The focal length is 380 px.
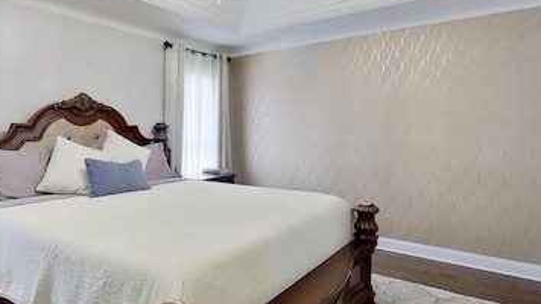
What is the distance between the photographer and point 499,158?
3.75 m

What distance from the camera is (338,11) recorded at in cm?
363

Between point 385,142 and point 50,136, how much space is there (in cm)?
325

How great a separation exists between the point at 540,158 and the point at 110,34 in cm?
396

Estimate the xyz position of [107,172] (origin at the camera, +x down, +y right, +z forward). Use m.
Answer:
(0.16, -1.26, 2.76)

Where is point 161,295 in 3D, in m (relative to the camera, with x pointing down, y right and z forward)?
(0.49, -0.38, 1.30)

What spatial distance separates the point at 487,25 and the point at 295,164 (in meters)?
2.31

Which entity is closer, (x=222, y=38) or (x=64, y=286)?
(x=64, y=286)

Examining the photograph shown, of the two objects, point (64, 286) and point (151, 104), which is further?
point (151, 104)

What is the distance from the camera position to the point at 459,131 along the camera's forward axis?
3.88 meters

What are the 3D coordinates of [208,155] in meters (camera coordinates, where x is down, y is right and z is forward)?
(0.04, -0.83, 4.89)

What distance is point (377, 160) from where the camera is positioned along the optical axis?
14.0 feet

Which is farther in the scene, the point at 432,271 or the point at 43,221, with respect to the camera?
the point at 432,271

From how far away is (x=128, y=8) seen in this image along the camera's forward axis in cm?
320

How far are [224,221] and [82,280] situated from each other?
2.65 feet

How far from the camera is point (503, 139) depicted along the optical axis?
3728 millimetres

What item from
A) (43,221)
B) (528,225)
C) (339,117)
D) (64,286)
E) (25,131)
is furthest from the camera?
(339,117)

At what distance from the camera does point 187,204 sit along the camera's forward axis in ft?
8.19

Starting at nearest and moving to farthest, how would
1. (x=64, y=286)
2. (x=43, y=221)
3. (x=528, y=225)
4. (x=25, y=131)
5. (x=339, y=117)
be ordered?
(x=64, y=286) < (x=43, y=221) < (x=25, y=131) < (x=528, y=225) < (x=339, y=117)

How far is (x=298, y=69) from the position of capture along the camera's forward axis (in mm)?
4635

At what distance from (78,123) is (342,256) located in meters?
2.44

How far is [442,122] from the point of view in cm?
394

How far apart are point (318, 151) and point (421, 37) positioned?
157 centimetres
